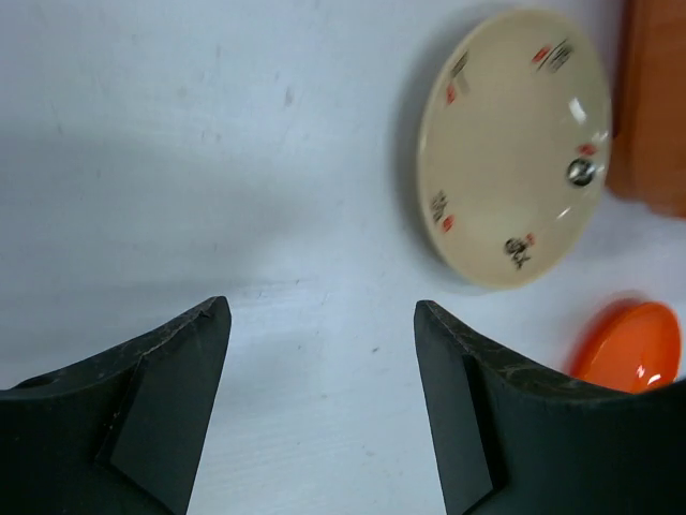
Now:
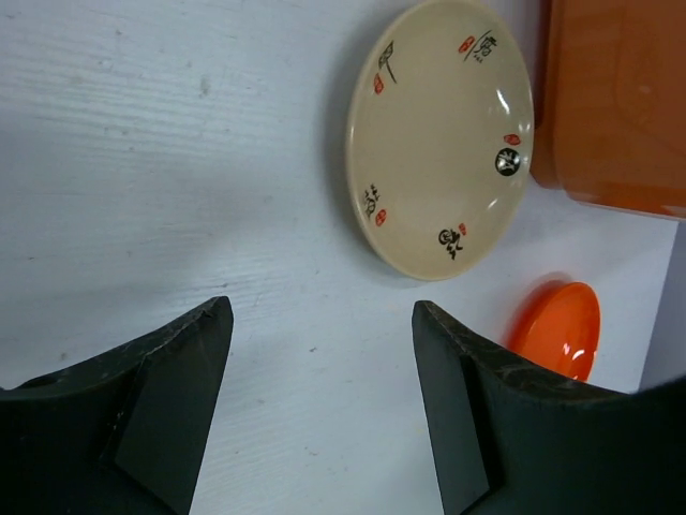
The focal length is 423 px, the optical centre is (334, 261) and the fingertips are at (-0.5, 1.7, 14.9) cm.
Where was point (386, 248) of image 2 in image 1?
[452, 254]
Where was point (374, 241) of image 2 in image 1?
[440, 247]
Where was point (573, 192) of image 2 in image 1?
[655, 205]
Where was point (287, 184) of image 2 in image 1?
[359, 188]
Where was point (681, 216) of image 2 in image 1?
out of view
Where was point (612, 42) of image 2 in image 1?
out of view
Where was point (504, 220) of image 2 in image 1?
[575, 232]
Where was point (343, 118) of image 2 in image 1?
[415, 127]
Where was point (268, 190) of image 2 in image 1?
[341, 194]
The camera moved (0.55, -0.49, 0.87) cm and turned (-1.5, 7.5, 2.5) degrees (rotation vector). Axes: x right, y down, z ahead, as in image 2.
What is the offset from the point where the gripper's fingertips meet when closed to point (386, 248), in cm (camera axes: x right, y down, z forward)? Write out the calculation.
Same point in image 1: (452, 254)
Lens distortion: small
Corrected for the turn = (452, 254) rotated by (1.5, -7.5, -2.5) degrees = (394, 239)
Disparity in y = 239 - 248 = -9 px, too small to triangulate
Depth ≈ 22.7 cm
Right of the camera = (x - centre x) * depth / focal length = (386 - 334) * 22.7 / 423 = 2.8 cm
Down from the camera = (y - centre y) * depth / focal length = (248 - 261) * 22.7 / 423 = -0.7 cm
Offset = (right, down, depth) - fingertips = (2.8, -0.7, 22.7) - (-0.5, 1.7, 14.9) = (3.3, -2.4, 7.8) cm
Is that point where the fingertips would close? no
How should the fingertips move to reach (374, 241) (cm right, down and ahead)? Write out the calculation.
Same point in image 1: (440, 247)
Lens distortion: small
Corrected for the turn = (440, 247) rotated by (1.5, -7.5, -2.5) degrees = (382, 233)
Disparity in x = 382 - 374 = 8 px, too small to triangulate
Depth ≈ 21.6 cm
Right of the camera = (x - centre x) * depth / focal length = (374 - 334) * 21.6 / 423 = 2.0 cm
Down from the camera = (y - centre y) * depth / focal length = (241 - 261) * 21.6 / 423 = -1.0 cm
Offset = (right, down, depth) - fingertips = (2.0, -1.0, 21.6) - (-0.5, 1.7, 14.9) = (2.5, -2.7, 6.7) cm
Is that point where the fingertips would close? no
